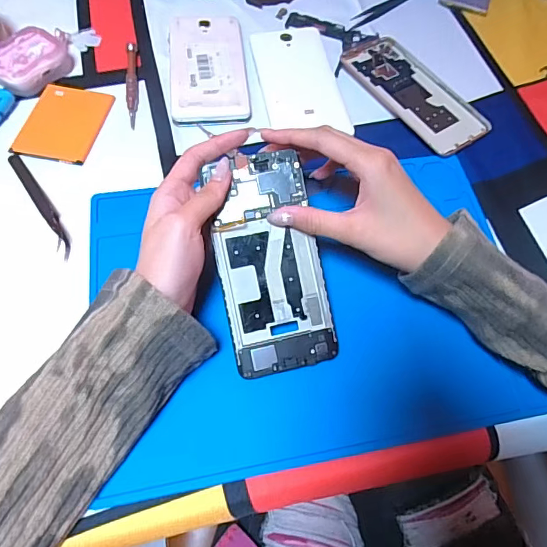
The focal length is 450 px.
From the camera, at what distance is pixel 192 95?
1.352 ft

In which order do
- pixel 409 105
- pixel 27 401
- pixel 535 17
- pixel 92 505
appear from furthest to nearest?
pixel 535 17 → pixel 409 105 → pixel 92 505 → pixel 27 401

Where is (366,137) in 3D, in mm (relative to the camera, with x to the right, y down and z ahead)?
(87, -127, 412)

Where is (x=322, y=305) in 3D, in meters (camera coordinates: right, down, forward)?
(0.035, 0.023, 0.323)

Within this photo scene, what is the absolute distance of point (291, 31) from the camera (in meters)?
0.465

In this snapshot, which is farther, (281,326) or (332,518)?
(332,518)

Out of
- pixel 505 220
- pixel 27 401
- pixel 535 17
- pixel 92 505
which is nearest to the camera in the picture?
pixel 27 401

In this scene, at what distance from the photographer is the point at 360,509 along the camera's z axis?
461 millimetres

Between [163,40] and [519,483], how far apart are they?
3.791 feet

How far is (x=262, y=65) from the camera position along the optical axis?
0.441 m

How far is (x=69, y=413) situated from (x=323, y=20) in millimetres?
446

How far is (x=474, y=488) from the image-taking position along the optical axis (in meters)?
0.428

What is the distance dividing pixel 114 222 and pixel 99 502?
200 millimetres

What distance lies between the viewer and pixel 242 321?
0.317 meters

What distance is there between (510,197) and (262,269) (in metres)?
0.243

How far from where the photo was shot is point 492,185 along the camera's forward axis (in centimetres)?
39.8

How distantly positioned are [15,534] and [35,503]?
1.6 cm

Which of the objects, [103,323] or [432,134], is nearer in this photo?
[103,323]

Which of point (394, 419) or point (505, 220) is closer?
point (394, 419)

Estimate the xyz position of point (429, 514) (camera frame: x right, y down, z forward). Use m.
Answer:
(0.141, 0.217, 0.415)

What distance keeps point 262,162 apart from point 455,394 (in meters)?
0.212

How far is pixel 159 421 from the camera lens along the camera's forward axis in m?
0.310

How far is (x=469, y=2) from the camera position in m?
0.501
